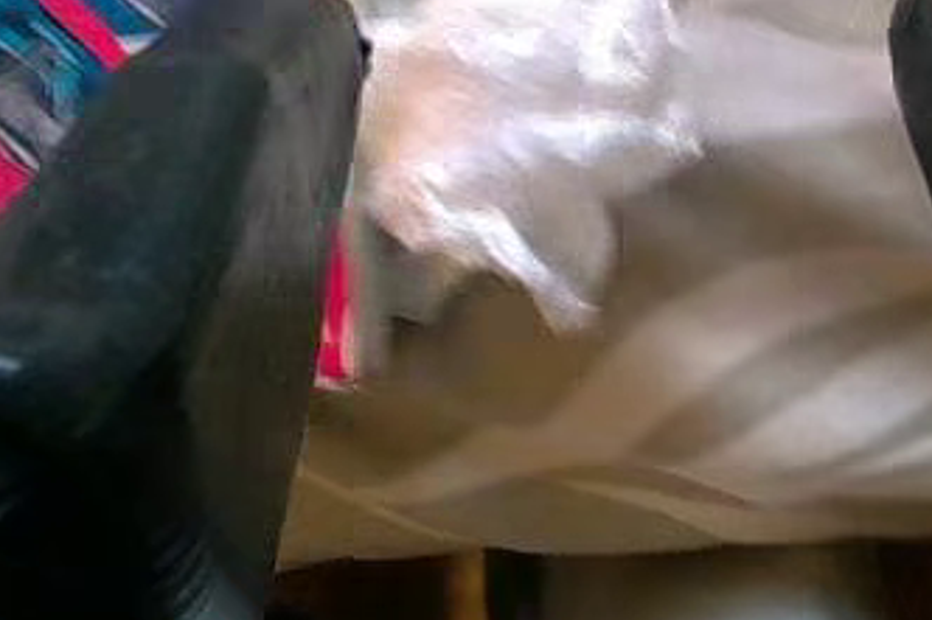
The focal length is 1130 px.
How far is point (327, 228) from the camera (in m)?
0.088
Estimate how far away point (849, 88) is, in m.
0.149
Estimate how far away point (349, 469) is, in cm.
17.5
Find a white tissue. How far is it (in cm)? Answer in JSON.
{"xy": [526, 93], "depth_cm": 14.3}
